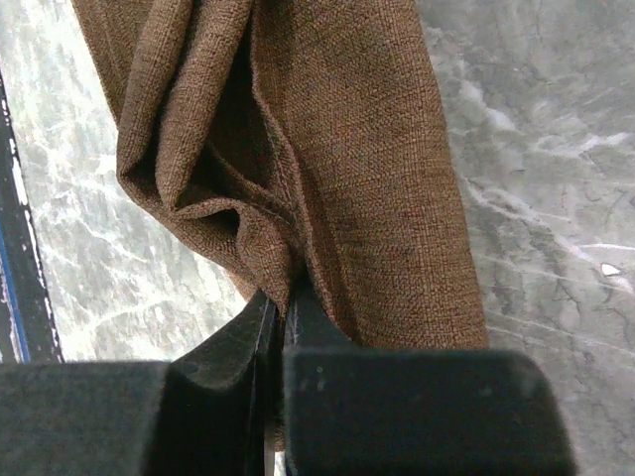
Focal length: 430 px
Check whether the distance from the camera to the point at [298, 168] exceeds 5 centimeters.
Options: No | Yes
Yes
So how far away from us is the point at [313, 362] in this picture?
Options: 3.4 centimeters | 0.8 centimeters | 1.6 centimeters
3.4 centimeters
Taking the point at [458, 132] as the reference, how far behind it is the point at [56, 309] in depth?
Options: 17.5 centimeters | 34.5 centimeters
17.5 centimeters
What is the depth value of the point at [497, 251]?
Options: 12.0 centimeters | 24.3 centimeters
12.0 centimeters
